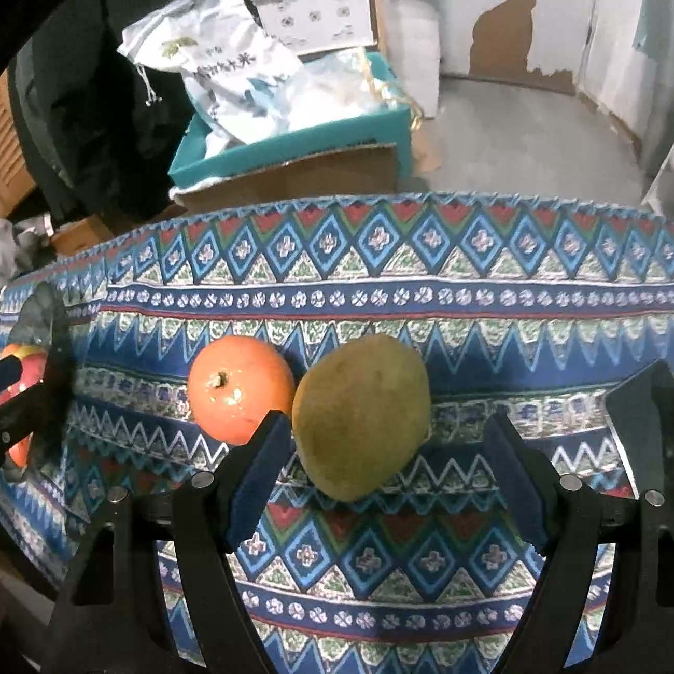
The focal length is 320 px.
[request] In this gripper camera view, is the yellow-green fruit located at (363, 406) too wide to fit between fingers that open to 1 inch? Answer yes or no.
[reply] yes
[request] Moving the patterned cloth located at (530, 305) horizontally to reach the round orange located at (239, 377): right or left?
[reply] left
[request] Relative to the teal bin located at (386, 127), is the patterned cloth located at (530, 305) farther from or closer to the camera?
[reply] closer
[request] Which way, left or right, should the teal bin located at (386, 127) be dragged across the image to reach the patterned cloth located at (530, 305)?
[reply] right
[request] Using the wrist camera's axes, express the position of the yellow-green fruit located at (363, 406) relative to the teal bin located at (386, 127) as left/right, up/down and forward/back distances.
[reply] left 0.4 inches, down 11.7 inches and back 8.9 inches
